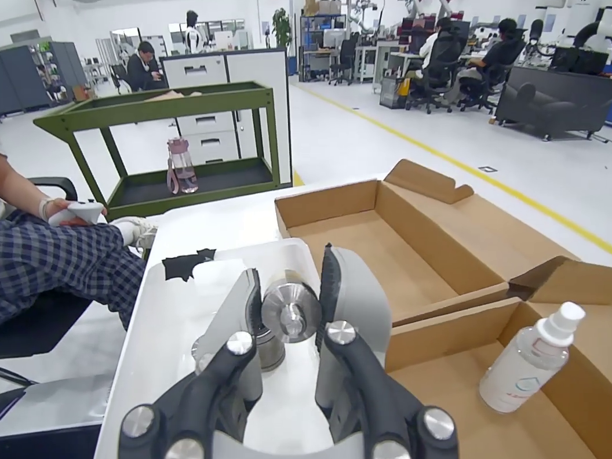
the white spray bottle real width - 0.041m
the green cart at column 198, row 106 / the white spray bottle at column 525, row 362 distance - 0.987m
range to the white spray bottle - 0.211m
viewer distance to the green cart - 0.844m
